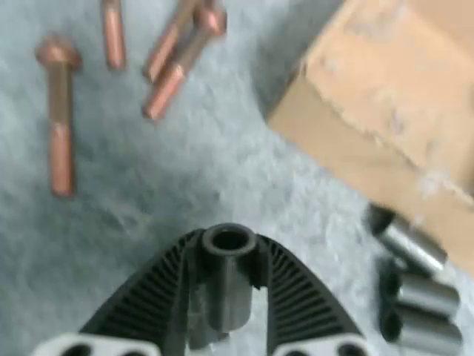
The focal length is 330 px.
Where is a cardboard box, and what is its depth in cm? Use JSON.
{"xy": [378, 103], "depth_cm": 22.3}
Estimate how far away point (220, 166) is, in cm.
17.8
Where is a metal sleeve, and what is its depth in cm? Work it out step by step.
Pixel: (229, 244)
Edge pixels: (229, 224), (229, 331)
Size in the image = 331 - 224 = 107 px
True size ≈ 3.9 cm
Depth = focal length * true size / size in the image = 330 * 3.9 / 107 = 12.0 cm
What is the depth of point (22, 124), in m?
0.158
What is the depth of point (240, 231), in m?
0.120
